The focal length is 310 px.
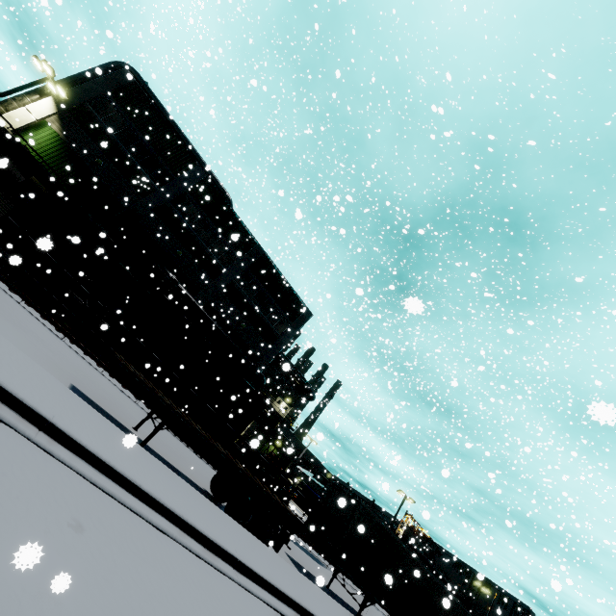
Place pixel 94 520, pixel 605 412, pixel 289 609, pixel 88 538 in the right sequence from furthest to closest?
pixel 289 609 → pixel 94 520 → pixel 88 538 → pixel 605 412

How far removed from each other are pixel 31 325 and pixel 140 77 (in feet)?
75.3

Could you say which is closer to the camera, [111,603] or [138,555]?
[111,603]

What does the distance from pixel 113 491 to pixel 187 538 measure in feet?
6.36

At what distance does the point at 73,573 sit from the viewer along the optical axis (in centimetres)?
330

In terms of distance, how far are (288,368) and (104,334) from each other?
1904cm

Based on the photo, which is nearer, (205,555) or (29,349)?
(205,555)

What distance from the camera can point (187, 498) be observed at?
7.78 metres

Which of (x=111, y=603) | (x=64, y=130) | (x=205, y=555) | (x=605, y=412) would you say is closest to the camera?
(x=605, y=412)

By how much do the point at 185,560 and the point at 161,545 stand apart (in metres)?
0.58

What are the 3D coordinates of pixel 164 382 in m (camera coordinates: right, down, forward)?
(-9.11, 4.72, 19.50)

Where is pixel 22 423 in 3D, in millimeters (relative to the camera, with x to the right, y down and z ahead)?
(-4539, 1845, 4898)

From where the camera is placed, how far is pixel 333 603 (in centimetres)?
1105

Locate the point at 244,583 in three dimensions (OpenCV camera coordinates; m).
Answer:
(-1.36, 5.94, 6.64)

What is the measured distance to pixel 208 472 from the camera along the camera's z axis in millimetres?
15328

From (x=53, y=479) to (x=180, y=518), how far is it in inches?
111

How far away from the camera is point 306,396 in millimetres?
49625

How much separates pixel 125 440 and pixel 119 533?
227 cm

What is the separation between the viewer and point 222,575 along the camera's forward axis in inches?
250

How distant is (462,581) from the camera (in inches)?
2783

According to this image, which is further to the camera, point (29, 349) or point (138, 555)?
point (29, 349)

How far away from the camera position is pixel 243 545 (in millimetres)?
8227

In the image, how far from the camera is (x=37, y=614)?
2.60 m
